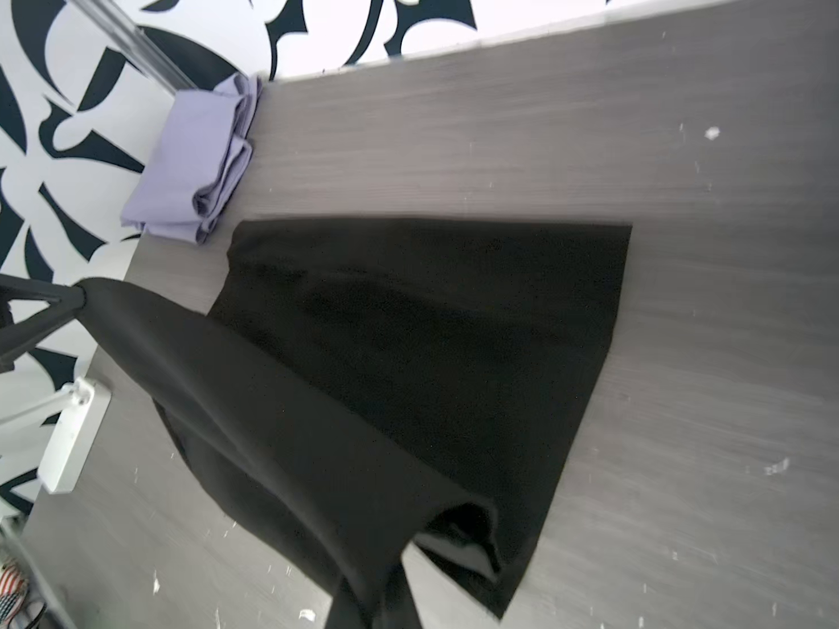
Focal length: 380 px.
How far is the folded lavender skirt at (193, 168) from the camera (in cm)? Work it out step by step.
Actual size ≈ 25.3 cm
Opposite edges: (163, 236), (237, 73)
Size in pixels = √((237 − 163)² + (236 − 73)²) = 179 px
Depth = focal length × actual size / size in pixels = 380 × 25.3 / 179 = 53.7 cm
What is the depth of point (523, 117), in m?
0.355
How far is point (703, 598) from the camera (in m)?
0.214
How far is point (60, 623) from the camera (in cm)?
48.8
